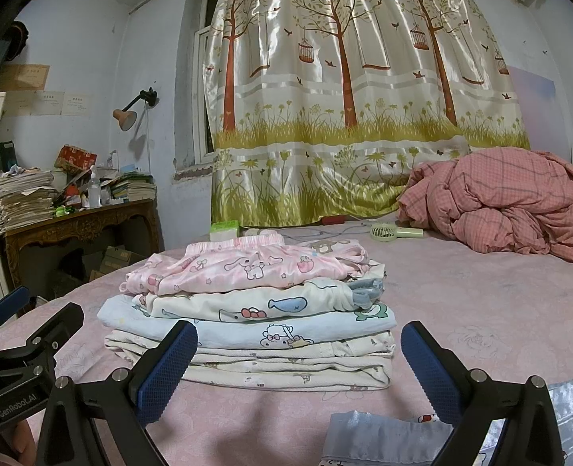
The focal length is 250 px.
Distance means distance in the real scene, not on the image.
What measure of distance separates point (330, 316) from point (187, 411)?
0.514 ft

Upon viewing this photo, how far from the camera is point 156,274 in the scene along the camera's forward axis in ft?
0.808

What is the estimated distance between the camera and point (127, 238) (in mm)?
1279

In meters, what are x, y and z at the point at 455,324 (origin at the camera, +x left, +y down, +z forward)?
(-0.210, 0.111, 0.237)

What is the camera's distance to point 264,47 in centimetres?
81.2

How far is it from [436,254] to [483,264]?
123mm

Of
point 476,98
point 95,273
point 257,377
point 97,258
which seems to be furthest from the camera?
point 97,258

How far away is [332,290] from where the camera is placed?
0.681ft

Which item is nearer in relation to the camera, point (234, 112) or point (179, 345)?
point (179, 345)

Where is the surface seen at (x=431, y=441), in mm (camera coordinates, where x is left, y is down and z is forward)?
(-95, 136, 95)

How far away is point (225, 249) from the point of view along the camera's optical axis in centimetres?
28.5

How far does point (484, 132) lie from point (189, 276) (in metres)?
1.142

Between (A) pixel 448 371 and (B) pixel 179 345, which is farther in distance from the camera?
(B) pixel 179 345

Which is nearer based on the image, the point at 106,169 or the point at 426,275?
the point at 426,275

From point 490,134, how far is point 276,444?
118.4 centimetres

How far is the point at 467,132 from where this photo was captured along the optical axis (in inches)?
29.44

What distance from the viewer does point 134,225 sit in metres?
1.245

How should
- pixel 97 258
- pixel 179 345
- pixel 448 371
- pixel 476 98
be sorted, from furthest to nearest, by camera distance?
pixel 97 258, pixel 476 98, pixel 179 345, pixel 448 371

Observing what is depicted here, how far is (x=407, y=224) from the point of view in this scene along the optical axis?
30.38 inches

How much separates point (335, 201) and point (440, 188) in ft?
1.487

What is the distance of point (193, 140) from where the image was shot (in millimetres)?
1316

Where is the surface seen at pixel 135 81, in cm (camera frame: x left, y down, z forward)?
(102.9, -104.1, 118.8)

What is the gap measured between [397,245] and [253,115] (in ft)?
2.359
